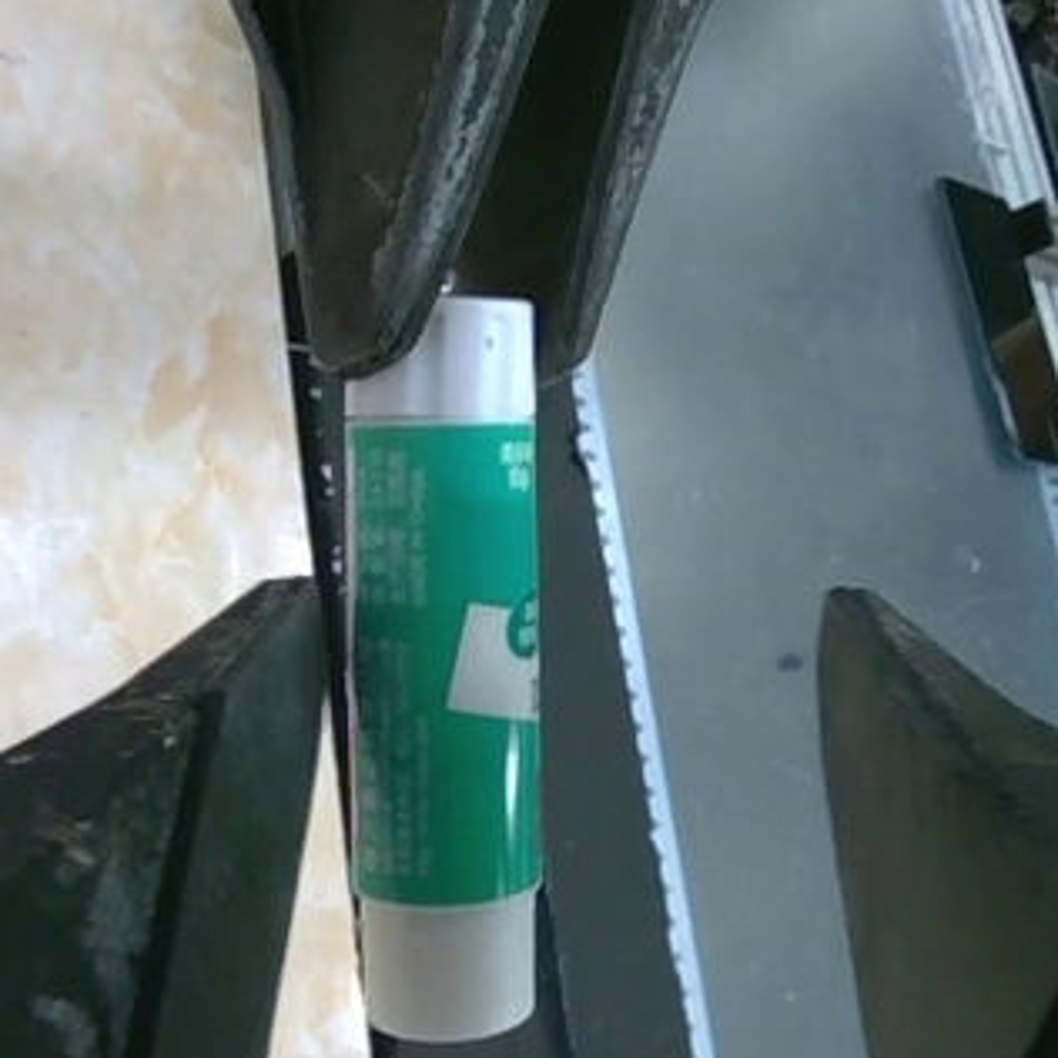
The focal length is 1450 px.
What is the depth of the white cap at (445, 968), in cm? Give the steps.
Real size ≈ 1.7 cm
Opposite edges: (365, 972), (532, 965)
Size in pixels = √((532 - 365)² + (972 - 965)²) = 167 px
Depth = focal length · real size / size in pixels = 1450 · 1.7 / 167 = 14.8 cm
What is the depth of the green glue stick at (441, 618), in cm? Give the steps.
Real size ≈ 7.3 cm
Opposite edges: (437, 306), (448, 1043)
Size in pixels = √((448 - 437)² + (1043 - 306)²) = 737 px
Depth = focal length · real size / size in pixels = 1450 · 7.3 / 737 = 14.4 cm
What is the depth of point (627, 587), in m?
0.519
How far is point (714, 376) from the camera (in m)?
0.596
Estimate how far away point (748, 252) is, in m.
0.646
